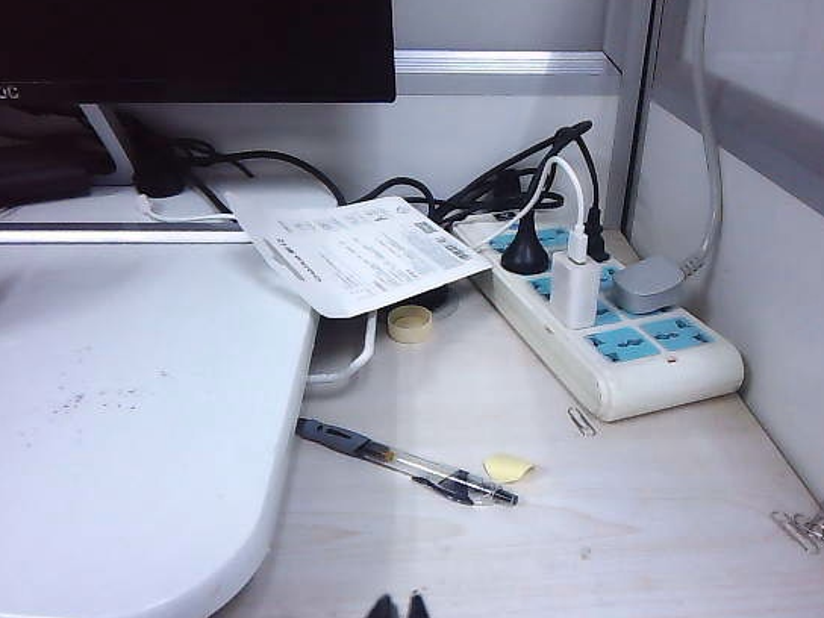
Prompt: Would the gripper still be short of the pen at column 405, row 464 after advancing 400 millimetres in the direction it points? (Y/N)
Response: N

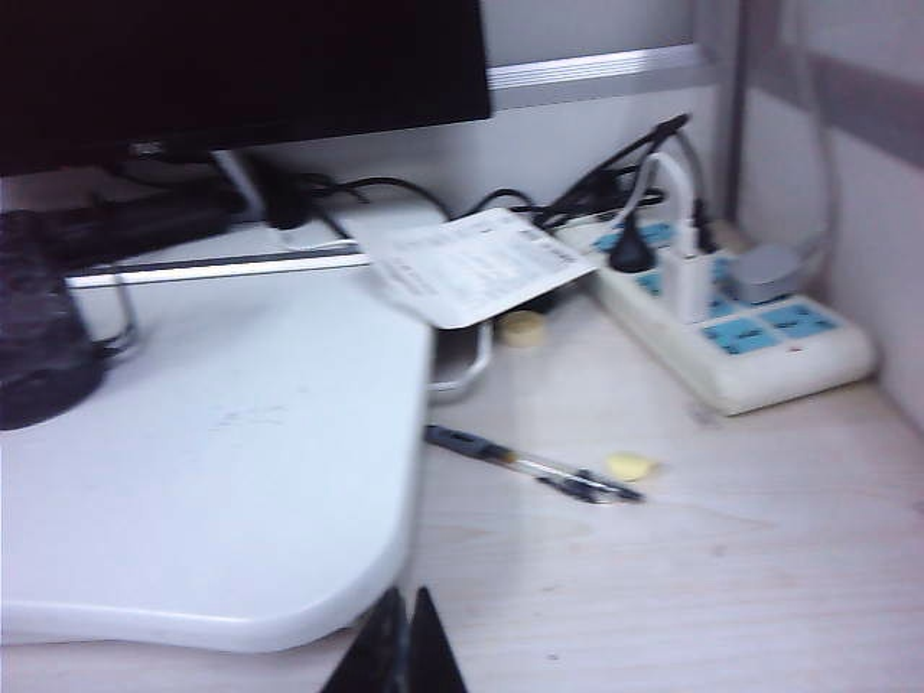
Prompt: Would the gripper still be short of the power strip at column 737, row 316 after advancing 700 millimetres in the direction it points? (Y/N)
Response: N

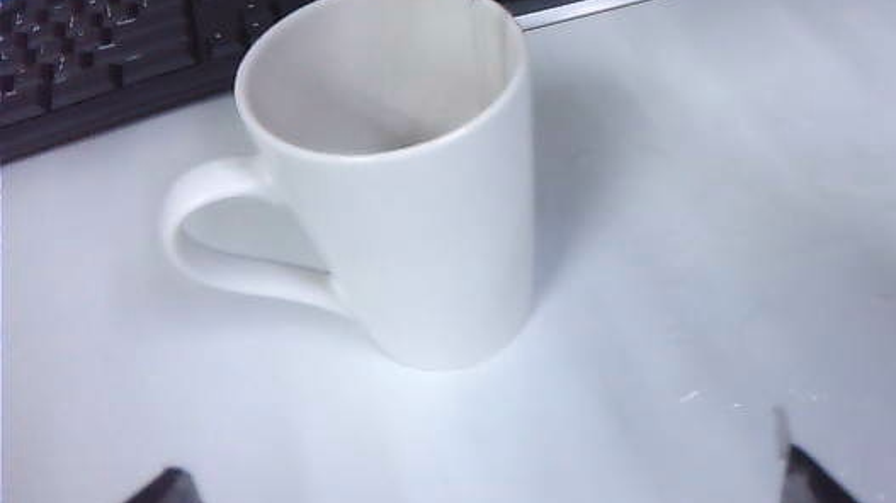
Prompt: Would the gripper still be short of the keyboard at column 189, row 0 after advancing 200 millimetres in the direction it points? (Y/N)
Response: Y

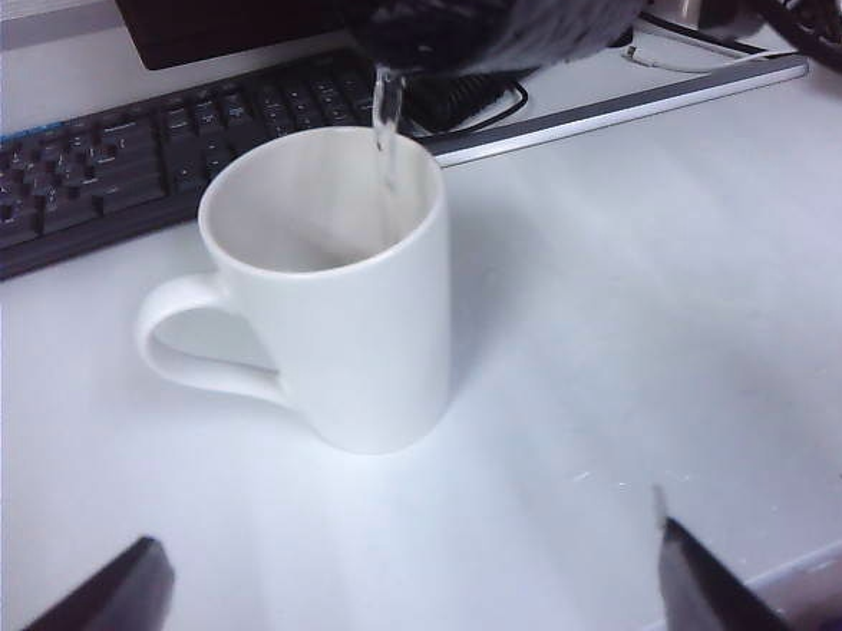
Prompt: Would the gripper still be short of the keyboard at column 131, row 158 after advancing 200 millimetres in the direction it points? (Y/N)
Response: Y

